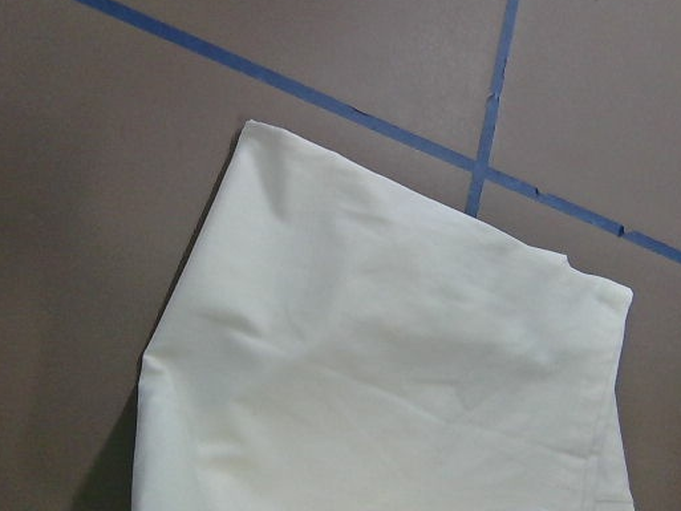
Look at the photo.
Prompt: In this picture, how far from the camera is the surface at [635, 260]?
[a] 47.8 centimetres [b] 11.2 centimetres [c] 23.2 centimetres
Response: a

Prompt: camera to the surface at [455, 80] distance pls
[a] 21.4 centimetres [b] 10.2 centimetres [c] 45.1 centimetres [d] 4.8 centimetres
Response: c

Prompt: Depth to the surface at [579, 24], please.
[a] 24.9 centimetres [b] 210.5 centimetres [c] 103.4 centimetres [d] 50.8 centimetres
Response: d

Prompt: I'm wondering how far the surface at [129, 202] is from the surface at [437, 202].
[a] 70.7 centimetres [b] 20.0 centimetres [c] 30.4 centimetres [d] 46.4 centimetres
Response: b

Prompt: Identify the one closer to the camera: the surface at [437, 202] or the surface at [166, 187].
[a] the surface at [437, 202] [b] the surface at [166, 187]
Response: b

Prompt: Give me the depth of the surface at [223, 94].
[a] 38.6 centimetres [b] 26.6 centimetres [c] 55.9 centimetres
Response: a

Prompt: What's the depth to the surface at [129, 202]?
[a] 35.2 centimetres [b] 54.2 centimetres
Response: a

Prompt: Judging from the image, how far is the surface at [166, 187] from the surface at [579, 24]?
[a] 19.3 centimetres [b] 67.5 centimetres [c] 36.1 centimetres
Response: c

